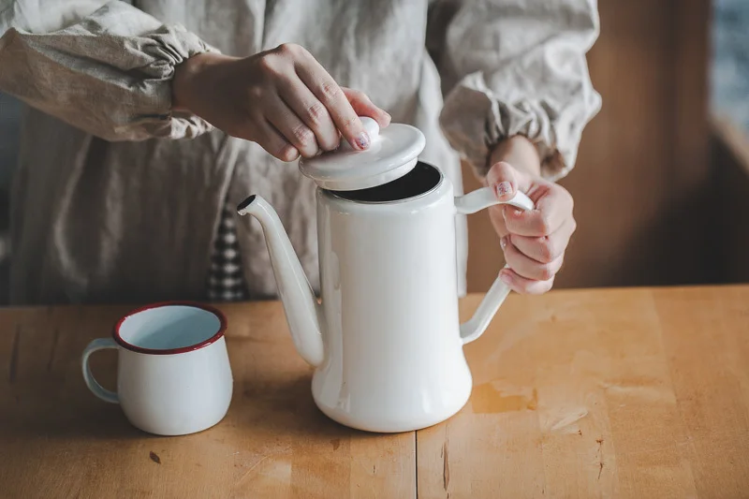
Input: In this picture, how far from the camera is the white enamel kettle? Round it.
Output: 0.88 metres
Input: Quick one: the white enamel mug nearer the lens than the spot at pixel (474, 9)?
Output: yes
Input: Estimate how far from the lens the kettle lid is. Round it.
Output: 0.84 metres
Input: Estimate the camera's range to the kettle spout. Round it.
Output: 0.91 metres
